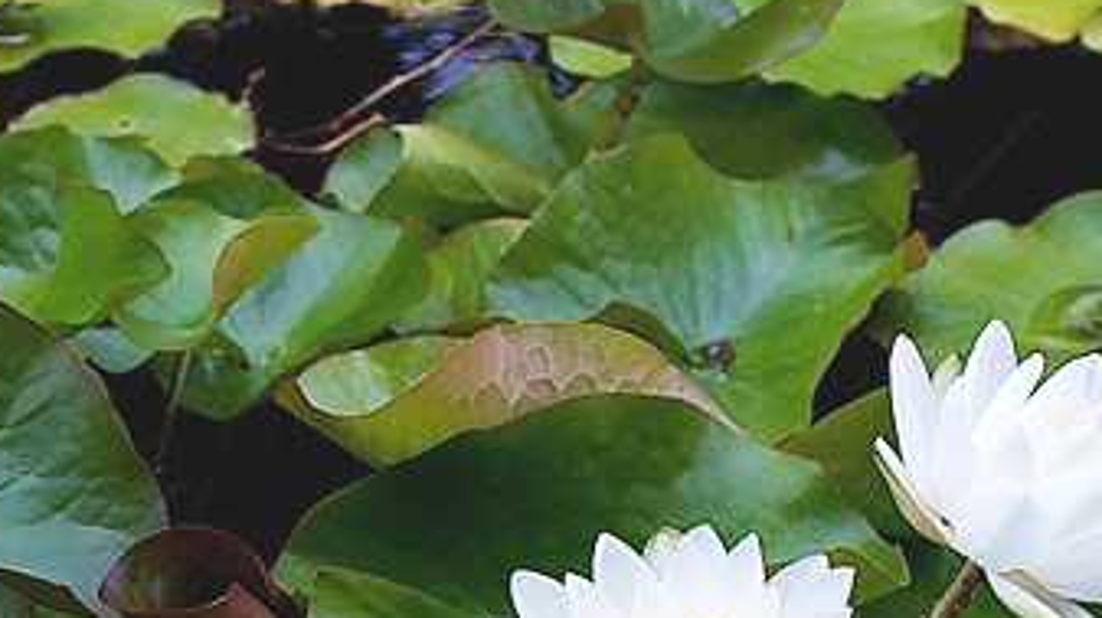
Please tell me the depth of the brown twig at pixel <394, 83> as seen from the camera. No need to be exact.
I'd say 1.16 m.

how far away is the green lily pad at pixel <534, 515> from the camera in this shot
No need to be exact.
Its depth is about 0.76 m.

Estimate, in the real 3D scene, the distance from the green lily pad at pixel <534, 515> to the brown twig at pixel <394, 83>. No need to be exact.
roughly 0.43 m

